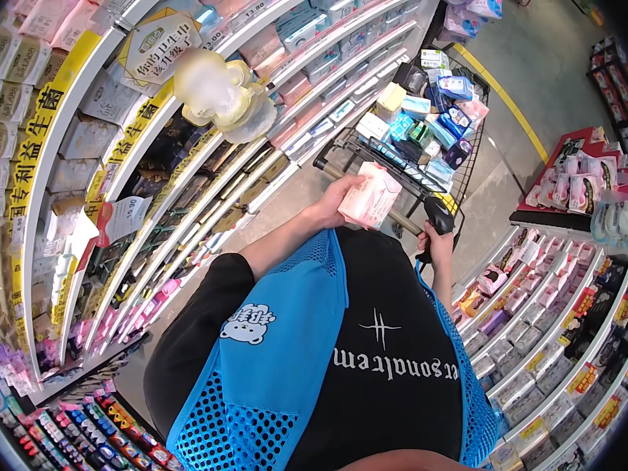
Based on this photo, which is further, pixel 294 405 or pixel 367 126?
pixel 367 126

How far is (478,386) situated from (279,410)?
0.845ft

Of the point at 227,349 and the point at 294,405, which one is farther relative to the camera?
the point at 227,349

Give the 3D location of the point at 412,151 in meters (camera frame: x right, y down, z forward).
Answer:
(0.313, -0.264, 0.689)

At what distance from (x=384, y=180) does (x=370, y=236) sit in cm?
11.4

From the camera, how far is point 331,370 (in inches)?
7.30

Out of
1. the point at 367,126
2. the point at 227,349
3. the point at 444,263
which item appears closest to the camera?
the point at 227,349

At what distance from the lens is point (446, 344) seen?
0.788 feet

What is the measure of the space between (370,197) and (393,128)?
1.668 feet

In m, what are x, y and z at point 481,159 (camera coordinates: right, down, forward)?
(1.268, -0.559, 1.444)

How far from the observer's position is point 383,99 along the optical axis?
0.645m

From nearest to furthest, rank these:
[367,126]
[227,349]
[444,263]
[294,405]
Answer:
1. [294,405]
2. [227,349]
3. [444,263]
4. [367,126]

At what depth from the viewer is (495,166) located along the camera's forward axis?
1.350m

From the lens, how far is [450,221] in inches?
20.73

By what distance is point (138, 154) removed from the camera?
40.2 cm

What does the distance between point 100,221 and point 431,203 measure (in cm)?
82.7

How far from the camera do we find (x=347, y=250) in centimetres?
39.6

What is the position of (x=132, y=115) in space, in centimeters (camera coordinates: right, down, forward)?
(-34.8, -23.4, 32.7)

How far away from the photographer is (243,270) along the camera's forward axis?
371mm

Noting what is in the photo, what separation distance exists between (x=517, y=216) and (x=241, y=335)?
192.9cm

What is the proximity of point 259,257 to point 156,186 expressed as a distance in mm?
403

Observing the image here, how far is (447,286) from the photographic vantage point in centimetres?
49.2
